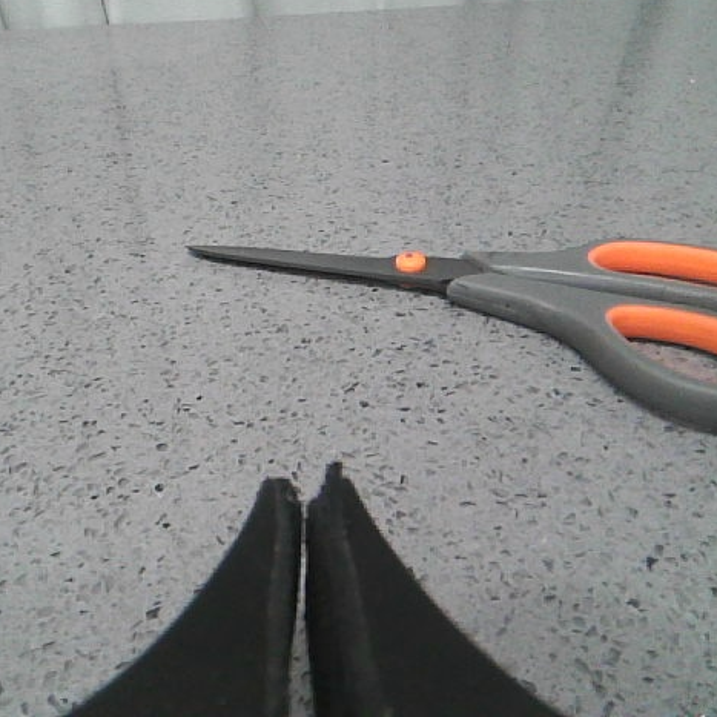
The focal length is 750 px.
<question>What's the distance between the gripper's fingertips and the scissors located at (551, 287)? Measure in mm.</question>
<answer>143</answer>
